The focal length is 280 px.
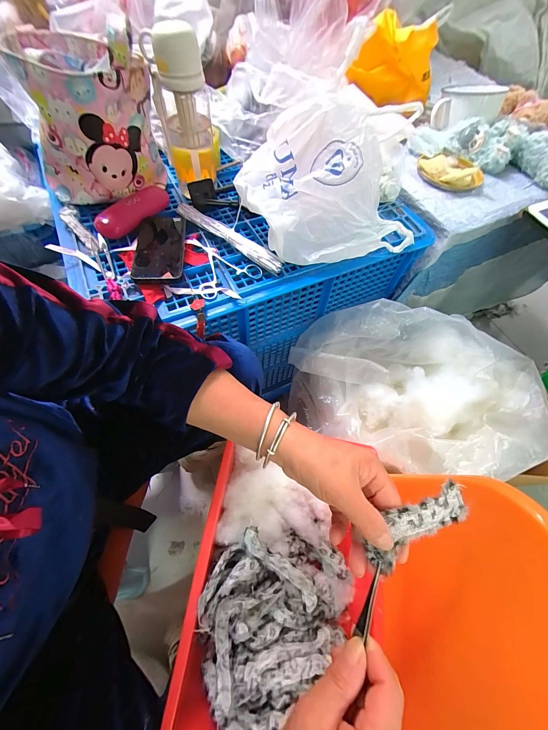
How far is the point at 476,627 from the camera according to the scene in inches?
12.50

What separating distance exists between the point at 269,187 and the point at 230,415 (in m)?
0.374

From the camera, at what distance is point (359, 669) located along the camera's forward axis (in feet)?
0.711

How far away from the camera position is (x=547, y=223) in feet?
1.777

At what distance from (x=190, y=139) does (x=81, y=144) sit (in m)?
0.188

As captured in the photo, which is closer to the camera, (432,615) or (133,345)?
(133,345)

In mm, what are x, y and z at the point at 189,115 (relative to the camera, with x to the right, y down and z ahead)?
(-146, -430, 479)

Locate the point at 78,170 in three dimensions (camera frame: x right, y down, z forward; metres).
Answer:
(-0.335, -0.333, 0.475)

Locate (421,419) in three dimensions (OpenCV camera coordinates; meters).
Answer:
(0.279, 0.103, 0.539)

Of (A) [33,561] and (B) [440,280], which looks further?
(B) [440,280]

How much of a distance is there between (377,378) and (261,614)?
0.419 metres

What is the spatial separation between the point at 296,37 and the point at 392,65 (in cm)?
37.1

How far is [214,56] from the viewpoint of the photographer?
651mm

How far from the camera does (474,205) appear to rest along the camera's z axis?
1.954ft

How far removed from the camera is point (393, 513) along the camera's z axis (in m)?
0.251

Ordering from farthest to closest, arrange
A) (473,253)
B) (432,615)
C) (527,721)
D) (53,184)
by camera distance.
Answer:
1. (473,253)
2. (53,184)
3. (432,615)
4. (527,721)

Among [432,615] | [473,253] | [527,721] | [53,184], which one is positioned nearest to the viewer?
[527,721]

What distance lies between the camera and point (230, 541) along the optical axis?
391 mm

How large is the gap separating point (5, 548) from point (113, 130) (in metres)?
0.559

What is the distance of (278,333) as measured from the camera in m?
0.593

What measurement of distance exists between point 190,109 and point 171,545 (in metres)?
0.936

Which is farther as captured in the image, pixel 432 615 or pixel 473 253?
pixel 473 253

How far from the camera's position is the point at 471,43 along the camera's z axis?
977mm
